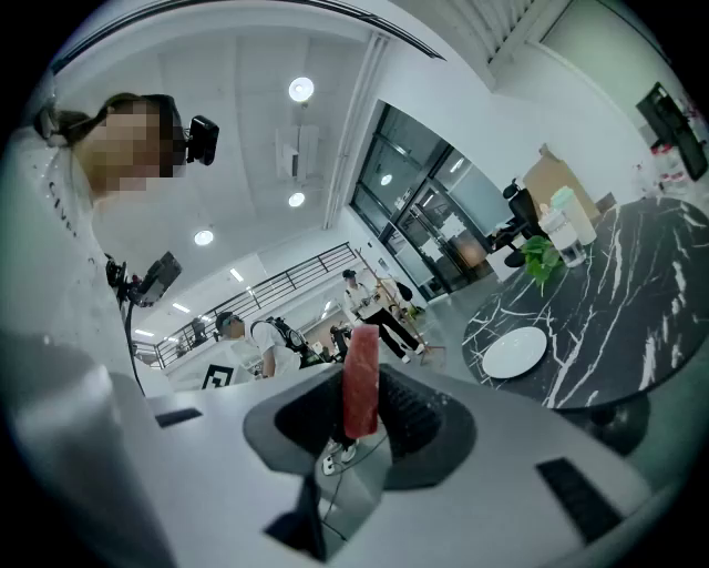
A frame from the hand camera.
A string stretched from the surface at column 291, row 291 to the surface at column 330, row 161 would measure 13.0 feet.
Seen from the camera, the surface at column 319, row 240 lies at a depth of 19.1 feet.
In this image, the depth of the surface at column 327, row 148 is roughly 12.6 feet.
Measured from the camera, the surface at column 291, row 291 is 16.0 feet away.
